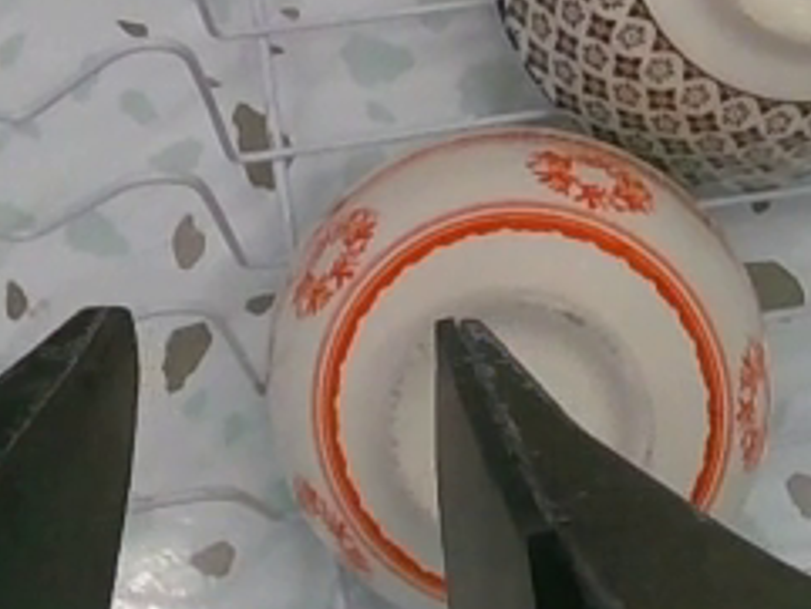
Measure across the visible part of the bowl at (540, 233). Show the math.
Actual size ≈ 10.3 cm
Edges: (274, 427), (744, 275)
Size in the image = √((744 − 274)² + (427 − 275)²) = 494 px
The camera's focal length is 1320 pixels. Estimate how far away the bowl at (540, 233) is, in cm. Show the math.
Depth = focal length × actual size / size in the image = 1320 × 10.3 / 494 = 27.5 cm
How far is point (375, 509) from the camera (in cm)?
25.7
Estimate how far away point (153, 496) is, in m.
0.335
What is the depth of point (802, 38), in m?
0.263
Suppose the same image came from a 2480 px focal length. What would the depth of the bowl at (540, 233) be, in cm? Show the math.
Depth = focal length × actual size / size in the image = 2480 × 10.3 / 494 = 51.7 cm
